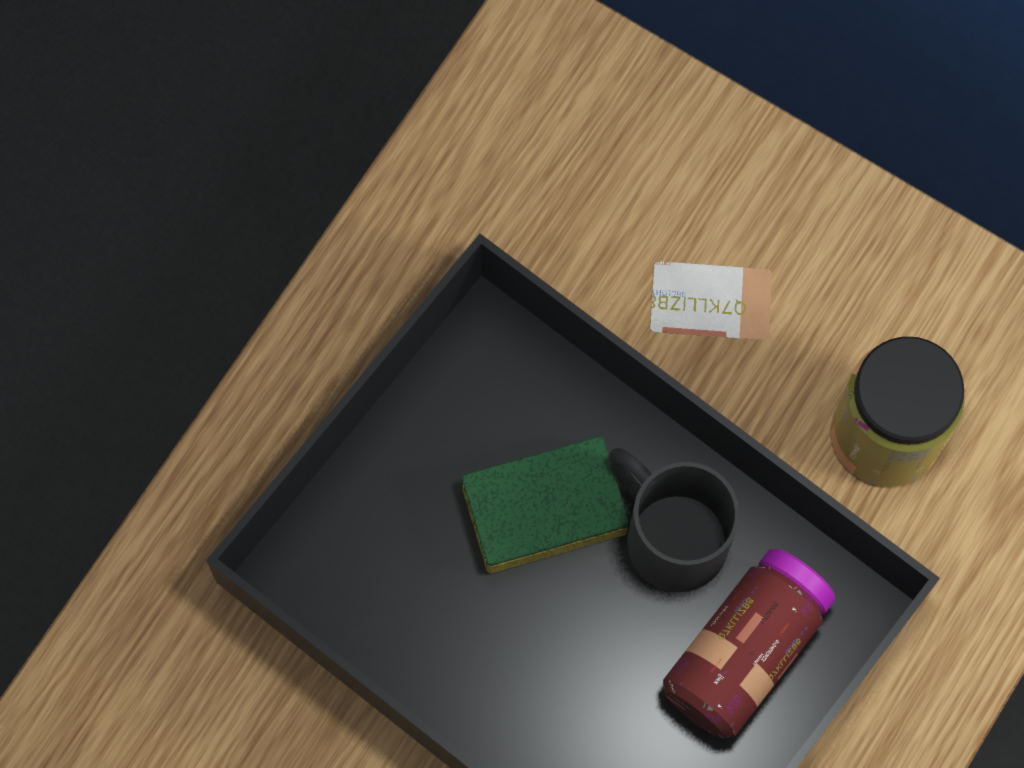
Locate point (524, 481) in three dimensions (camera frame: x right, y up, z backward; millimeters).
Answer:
(9, -68, -1947)

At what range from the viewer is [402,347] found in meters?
1.953

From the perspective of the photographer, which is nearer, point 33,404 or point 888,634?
point 888,634

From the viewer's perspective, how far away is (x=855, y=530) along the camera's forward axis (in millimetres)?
1911

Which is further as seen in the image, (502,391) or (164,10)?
(164,10)

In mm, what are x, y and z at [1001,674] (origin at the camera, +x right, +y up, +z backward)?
(343, -204, -1947)

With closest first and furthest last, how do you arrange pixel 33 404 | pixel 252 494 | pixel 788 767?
pixel 788 767, pixel 252 494, pixel 33 404

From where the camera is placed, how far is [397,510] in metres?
1.973

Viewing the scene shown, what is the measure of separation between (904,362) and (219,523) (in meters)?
0.496

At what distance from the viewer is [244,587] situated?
188.3cm

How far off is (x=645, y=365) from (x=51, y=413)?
93.1 cm

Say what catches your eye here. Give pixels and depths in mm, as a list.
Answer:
- mug (677, 521): 1967 mm
- sponge (545, 504): 1943 mm

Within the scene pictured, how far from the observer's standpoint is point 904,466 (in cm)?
192.2

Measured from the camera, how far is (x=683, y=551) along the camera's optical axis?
1.961 m

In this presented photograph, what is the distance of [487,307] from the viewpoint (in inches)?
79.33

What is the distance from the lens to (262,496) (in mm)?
1901

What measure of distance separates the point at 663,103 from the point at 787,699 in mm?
454

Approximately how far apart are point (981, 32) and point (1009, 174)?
0.228m
